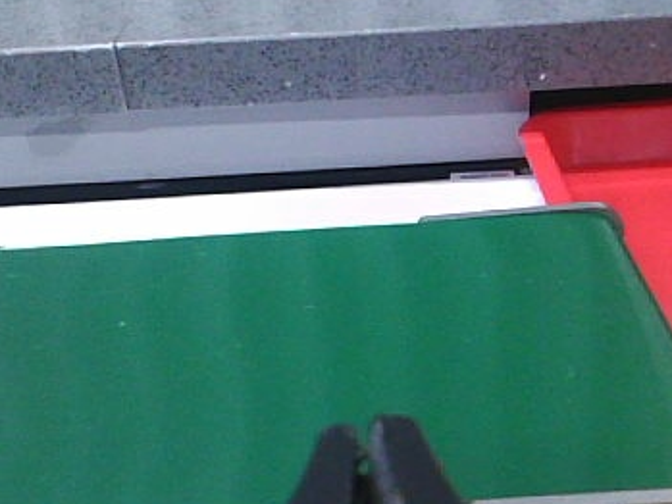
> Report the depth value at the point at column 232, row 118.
53.5 cm
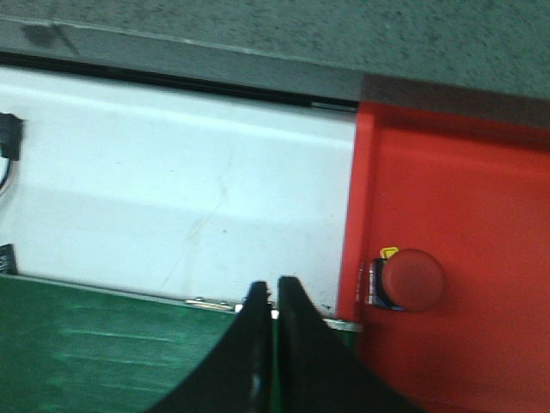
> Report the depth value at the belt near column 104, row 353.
25.9 cm
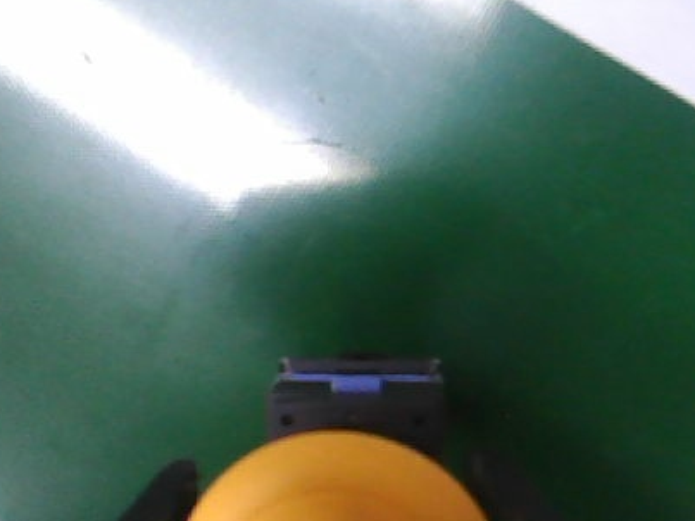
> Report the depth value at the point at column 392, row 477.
9.3 cm
